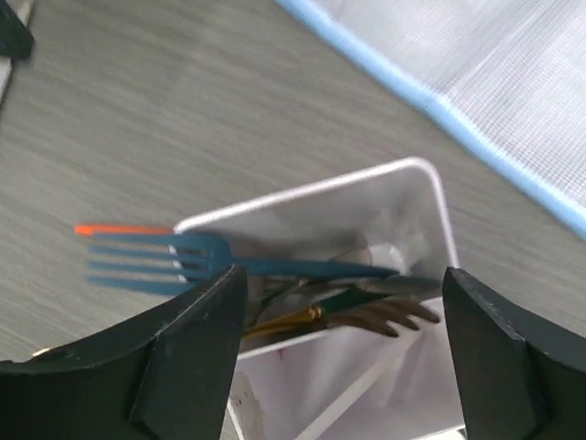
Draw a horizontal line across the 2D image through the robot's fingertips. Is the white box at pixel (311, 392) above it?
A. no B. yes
A. no
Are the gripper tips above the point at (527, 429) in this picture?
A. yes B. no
A. yes
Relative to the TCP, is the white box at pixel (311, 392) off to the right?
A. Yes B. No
B. No
